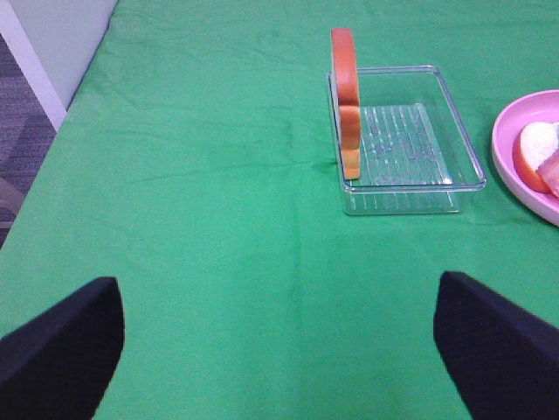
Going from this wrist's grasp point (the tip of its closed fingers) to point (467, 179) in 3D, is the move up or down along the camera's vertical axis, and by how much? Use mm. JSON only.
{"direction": "up", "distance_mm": 43}

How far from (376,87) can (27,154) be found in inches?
50.99

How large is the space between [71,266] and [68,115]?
0.236 m

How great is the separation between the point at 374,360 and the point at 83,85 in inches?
20.34

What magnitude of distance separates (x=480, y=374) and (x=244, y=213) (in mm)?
363

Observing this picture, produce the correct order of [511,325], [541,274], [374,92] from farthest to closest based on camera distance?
[374,92] > [541,274] > [511,325]

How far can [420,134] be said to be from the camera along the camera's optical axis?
0.517 m

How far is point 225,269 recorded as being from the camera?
0.410m

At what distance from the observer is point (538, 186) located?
447 millimetres

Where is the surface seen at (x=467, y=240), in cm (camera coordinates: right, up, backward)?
(18.4, -4.8, -41.9)

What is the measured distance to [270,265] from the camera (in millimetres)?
410

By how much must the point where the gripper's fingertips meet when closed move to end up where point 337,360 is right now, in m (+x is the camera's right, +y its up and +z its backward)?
(0.049, -0.106, -0.231)

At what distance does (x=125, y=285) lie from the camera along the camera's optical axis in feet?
1.322

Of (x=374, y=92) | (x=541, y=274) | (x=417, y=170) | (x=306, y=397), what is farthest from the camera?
(x=374, y=92)

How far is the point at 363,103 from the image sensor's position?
1.820ft

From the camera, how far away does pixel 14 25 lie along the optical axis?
1.668ft

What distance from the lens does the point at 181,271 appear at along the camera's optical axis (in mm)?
410

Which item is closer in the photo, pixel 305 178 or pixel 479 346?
pixel 479 346

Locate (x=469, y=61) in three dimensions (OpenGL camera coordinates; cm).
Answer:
(26.8, 18.0, -60.8)

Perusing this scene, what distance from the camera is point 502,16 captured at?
2.243 feet

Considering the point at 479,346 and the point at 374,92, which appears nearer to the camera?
the point at 479,346

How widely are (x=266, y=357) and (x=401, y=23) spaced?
0.555 meters

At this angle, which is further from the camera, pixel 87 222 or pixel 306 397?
pixel 87 222

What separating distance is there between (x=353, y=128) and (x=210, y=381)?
0.255 m

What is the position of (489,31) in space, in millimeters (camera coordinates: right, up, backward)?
(320, 241, -657)

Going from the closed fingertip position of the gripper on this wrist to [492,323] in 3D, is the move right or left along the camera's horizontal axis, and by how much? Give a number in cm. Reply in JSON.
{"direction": "right", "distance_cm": 4.5}

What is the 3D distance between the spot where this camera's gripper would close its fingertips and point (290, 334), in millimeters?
263
